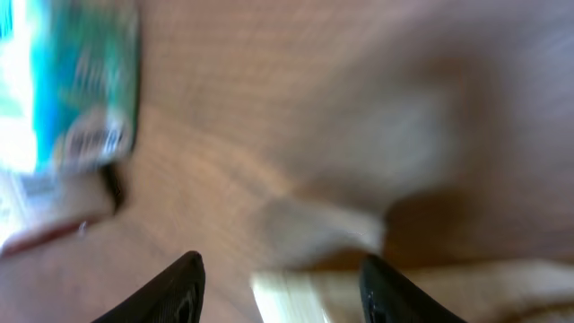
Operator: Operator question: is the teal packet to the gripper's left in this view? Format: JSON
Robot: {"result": true}
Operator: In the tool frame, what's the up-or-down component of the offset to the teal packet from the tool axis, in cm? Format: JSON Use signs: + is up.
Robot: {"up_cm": 7}
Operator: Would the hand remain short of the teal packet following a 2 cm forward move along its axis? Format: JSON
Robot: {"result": true}
